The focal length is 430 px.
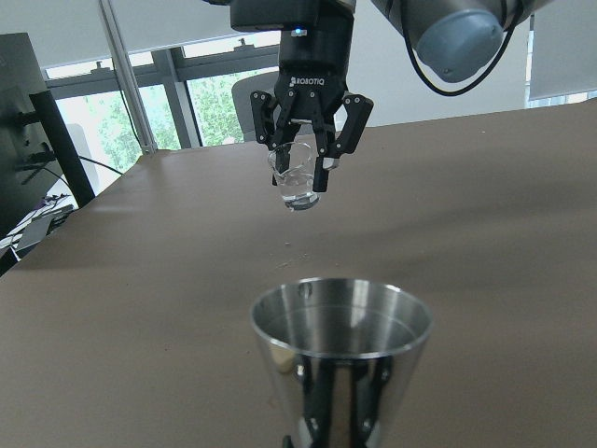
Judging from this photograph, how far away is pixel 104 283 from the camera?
0.62 metres

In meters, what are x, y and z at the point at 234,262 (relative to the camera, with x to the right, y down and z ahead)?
(-0.092, 0.052, 0.620)

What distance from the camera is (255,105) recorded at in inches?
19.40

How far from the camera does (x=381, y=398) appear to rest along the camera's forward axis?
104 mm

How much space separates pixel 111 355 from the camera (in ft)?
1.58

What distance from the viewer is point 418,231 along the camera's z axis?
2.038ft

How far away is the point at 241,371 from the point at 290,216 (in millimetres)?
339

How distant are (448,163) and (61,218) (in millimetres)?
856

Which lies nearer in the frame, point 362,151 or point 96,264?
point 96,264

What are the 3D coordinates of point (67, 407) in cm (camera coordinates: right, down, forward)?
(-22.6, 17.6, 42.2)

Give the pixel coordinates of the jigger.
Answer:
[340,345]

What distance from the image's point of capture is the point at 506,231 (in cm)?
58.7

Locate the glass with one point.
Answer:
[296,177]

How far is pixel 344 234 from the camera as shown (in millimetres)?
645

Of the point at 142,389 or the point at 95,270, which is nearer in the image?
the point at 142,389

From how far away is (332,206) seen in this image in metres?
0.73

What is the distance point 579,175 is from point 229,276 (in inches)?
22.85

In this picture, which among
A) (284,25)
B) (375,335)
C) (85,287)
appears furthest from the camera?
(85,287)

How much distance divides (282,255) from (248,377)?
22.5cm
